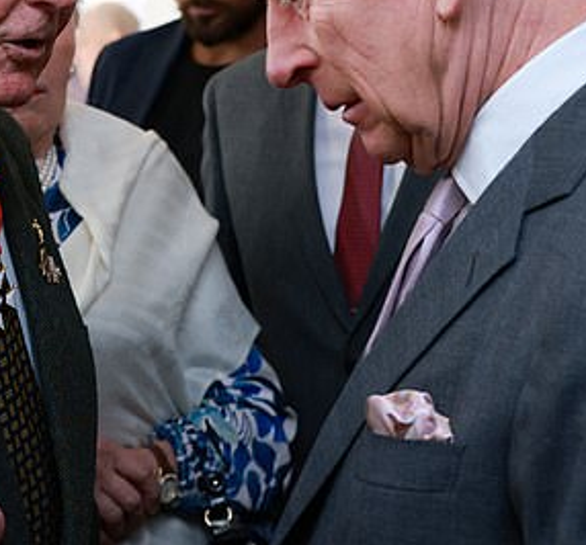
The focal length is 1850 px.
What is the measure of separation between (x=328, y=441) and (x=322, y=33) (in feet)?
1.24

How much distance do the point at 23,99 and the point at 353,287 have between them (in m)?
1.07

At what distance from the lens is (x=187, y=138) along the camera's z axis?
3952mm

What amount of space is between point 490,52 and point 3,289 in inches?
24.0

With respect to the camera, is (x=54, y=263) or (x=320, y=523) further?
(x=54, y=263)

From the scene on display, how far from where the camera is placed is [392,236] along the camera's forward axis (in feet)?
9.28

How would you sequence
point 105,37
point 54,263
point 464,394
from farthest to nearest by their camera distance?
1. point 105,37
2. point 54,263
3. point 464,394

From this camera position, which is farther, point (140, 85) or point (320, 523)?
point (140, 85)

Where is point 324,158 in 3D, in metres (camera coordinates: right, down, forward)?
(0.05, -0.19, 3.01)

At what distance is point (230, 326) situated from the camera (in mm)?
2696

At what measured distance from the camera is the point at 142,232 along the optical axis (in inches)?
105

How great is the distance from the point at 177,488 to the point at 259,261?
520mm

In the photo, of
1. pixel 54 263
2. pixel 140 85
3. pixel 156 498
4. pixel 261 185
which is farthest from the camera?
pixel 140 85

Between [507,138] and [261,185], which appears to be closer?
[507,138]

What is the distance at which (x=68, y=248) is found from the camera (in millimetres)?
2656

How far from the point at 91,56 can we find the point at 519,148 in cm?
756

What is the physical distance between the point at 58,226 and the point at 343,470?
1.11 meters

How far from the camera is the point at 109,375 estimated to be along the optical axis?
2579 millimetres

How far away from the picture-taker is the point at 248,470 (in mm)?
2588

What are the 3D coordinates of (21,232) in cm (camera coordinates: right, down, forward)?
(-30, -4, 206)

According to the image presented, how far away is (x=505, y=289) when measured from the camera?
5.11 feet

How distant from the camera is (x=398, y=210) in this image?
2.82m

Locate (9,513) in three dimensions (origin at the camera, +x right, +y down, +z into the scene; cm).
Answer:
(-28, 24, 182)
